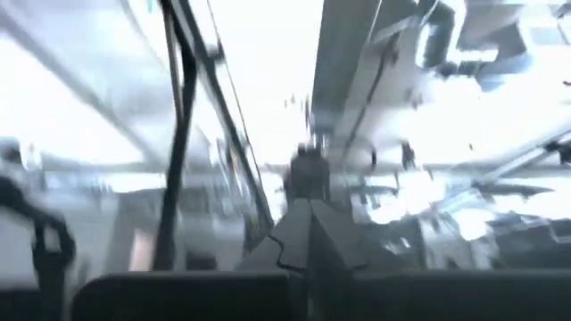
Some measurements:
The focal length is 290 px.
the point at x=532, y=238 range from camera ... 151 inches
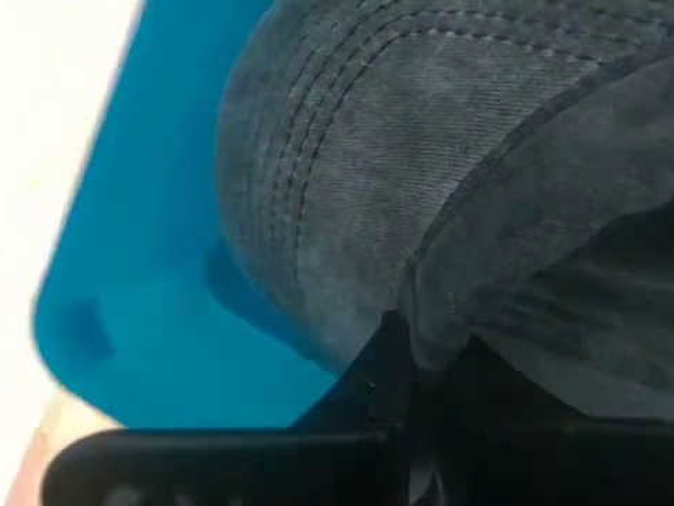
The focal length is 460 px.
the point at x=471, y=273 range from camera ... 3 inches
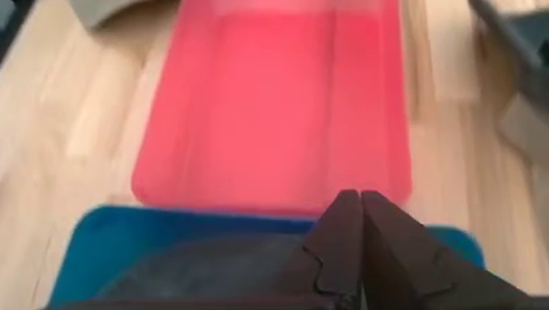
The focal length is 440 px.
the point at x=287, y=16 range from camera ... 18 inches
